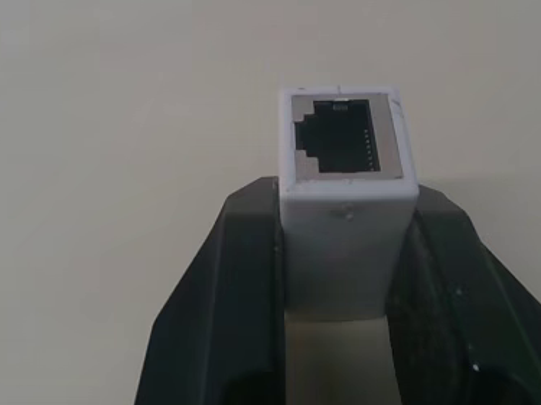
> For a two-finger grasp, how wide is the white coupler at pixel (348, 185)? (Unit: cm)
That'd be about 1.7 cm.
